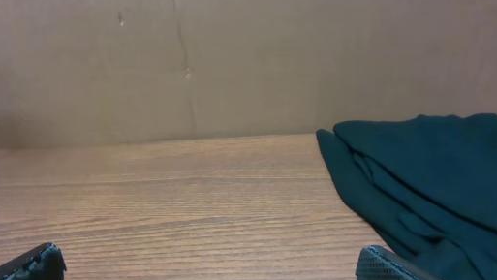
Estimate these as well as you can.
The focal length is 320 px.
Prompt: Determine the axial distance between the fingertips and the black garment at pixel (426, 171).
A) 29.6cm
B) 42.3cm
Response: A)

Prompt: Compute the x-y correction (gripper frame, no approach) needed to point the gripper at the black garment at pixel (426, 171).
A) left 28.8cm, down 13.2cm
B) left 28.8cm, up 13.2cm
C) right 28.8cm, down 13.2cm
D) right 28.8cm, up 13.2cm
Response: C)

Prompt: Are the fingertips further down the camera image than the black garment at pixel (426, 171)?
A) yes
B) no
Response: A)

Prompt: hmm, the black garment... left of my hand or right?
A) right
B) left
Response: A)

